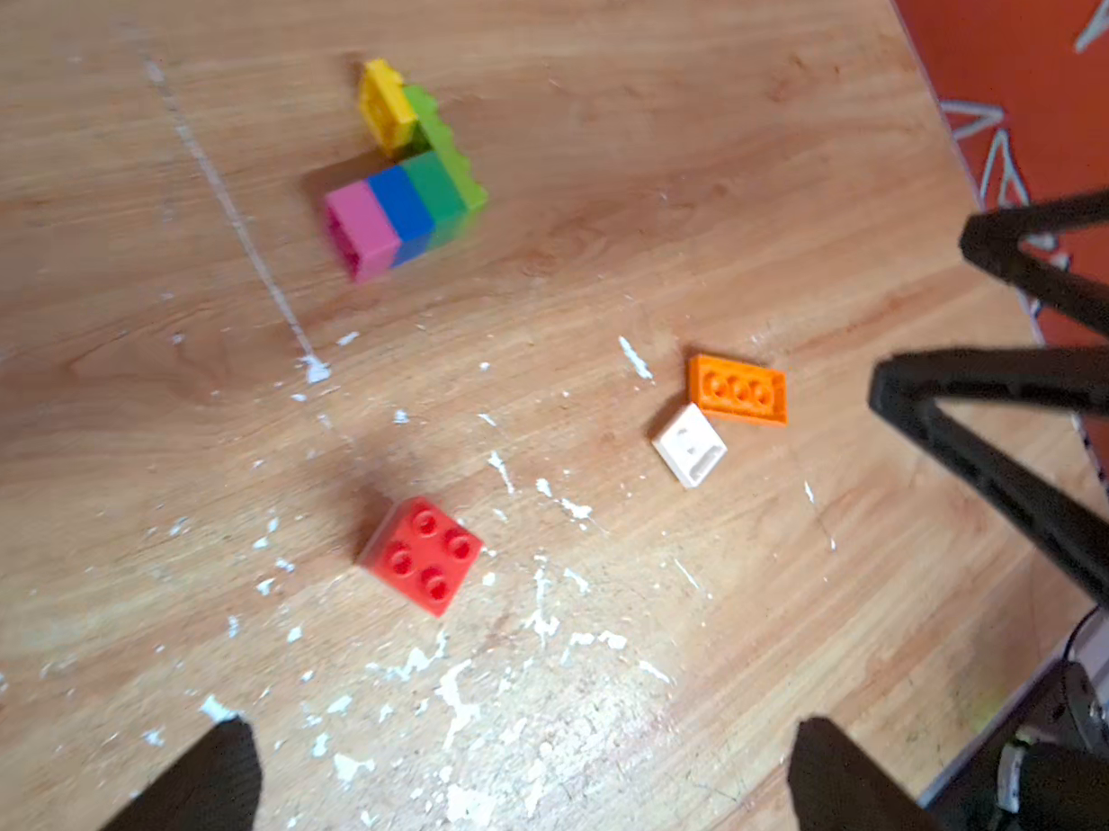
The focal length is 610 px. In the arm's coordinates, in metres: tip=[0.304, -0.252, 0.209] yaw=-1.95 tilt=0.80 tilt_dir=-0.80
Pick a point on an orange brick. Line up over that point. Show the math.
Orange brick: at (737, 390)
Spot straight below the gripper: (356, 633)
Offset right in the picture ≈ 0.211 m
Offset up in the picture ≈ 0.121 m
Picture right, in the arm's axes = (cos(yaw), sin(yaw)) = (cos(-1.95), sin(-1.95)) = (-0.370, -0.929)
Picture up, in the arm's axes = (-sin(yaw), cos(yaw)) = (0.929, -0.370)
Move = offset right * picture right + offset up * picture up = 0.211 * (-0.370, -0.929) + 0.121 * (0.929, -0.370) = (0.034, -0.241) m
Target = tip + move = (0.304, -0.252) + (0.034, -0.241) = (0.338, -0.493) m
Distance to move = sqrt(0.034^2 + (-0.241)^2) = 0.243 m
Lined up before the move (within 0.02 m)? 0.243 >= 0.02, so no
